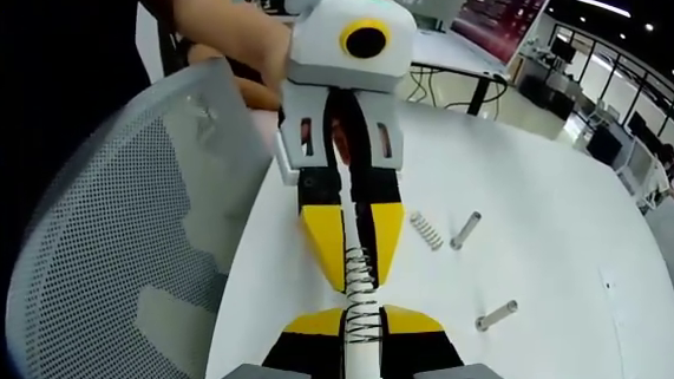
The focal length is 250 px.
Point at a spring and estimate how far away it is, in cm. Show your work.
Location: (424, 228)
Edge pixels: (411, 213), (439, 247)
Apparent size = sqrt((439 - 411)^2 + (247 - 213)^2) = 44 px
Real size ≈ 5.4 cm
Distance = focal length * real size / apparent size = 250 * 5.4 / 44 = 30.7 cm
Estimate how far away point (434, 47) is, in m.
0.450
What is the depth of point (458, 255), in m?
0.278
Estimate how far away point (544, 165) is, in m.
0.479
